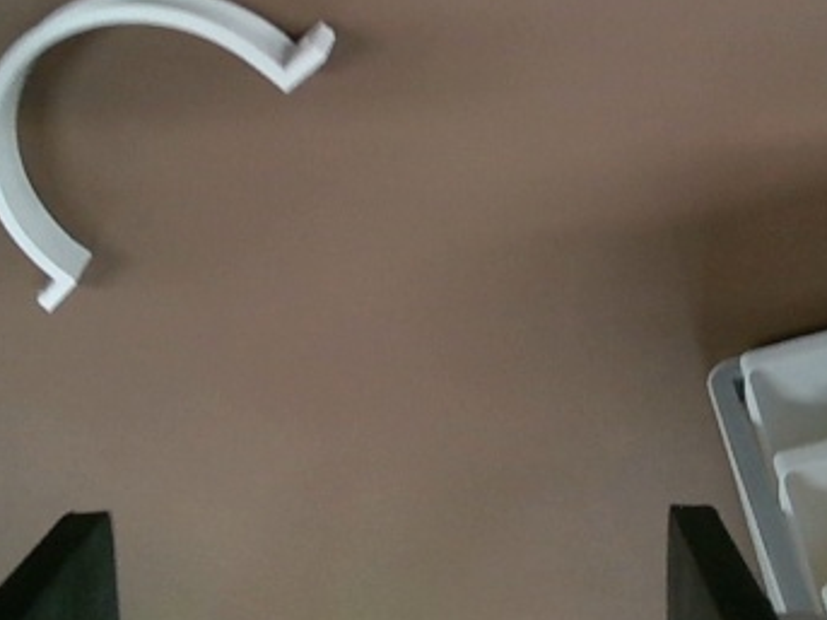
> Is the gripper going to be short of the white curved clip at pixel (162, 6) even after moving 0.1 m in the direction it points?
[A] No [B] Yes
B
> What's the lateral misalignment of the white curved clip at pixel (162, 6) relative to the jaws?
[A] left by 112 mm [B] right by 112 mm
A
